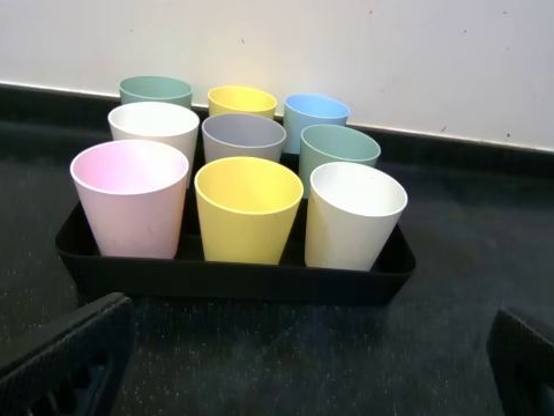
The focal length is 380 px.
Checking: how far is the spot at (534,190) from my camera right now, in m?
0.527 meters or so.

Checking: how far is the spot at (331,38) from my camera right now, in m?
0.429 meters or so.

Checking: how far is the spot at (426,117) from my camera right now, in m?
0.490 meters or so.

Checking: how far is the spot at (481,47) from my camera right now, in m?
0.444 meters or so.

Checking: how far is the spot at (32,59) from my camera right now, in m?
0.428 meters or so.

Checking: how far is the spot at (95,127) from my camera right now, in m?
0.466 meters or so.

